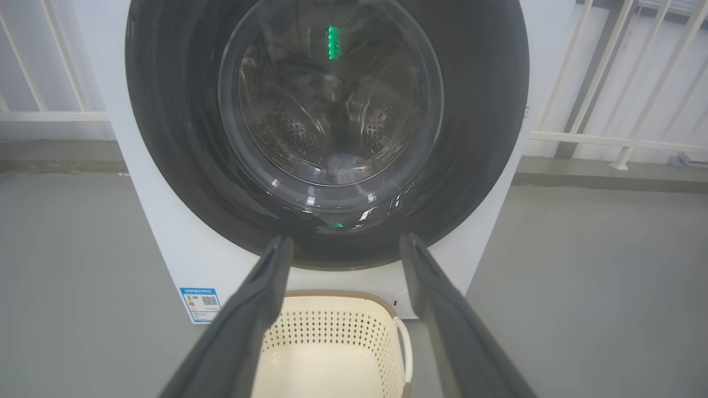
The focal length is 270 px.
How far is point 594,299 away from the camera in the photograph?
67.5 cm

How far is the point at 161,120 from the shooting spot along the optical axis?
0.32m

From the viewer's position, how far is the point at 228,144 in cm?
37.0

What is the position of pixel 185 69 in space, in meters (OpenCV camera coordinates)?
(-0.196, -0.145, 0.310)

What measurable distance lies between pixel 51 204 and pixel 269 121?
955 mm

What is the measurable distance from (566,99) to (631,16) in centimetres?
38.1

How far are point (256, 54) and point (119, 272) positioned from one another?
2.203ft

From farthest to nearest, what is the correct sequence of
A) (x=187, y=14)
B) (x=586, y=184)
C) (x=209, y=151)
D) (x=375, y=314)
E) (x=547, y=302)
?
1. (x=586, y=184)
2. (x=547, y=302)
3. (x=375, y=314)
4. (x=209, y=151)
5. (x=187, y=14)

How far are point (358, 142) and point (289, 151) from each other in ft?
0.35

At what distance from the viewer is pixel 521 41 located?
29.4cm

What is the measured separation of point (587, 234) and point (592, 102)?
2.340 feet

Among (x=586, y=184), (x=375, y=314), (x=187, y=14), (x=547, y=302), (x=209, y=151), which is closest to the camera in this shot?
(x=187, y=14)

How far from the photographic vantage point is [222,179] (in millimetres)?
370

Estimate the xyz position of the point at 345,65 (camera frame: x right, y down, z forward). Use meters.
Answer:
(-0.010, -0.168, 0.355)

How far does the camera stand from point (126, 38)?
11.03 inches

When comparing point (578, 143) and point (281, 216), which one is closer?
point (281, 216)

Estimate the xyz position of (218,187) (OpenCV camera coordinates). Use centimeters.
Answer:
(-18.5, -0.8, 37.0)

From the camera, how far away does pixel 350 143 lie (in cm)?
41.3

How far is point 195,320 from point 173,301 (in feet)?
0.35

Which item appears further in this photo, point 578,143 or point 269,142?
point 578,143

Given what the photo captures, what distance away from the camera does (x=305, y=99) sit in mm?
382

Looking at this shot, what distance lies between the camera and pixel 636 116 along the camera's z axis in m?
1.23

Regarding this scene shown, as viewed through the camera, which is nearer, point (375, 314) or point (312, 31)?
point (312, 31)
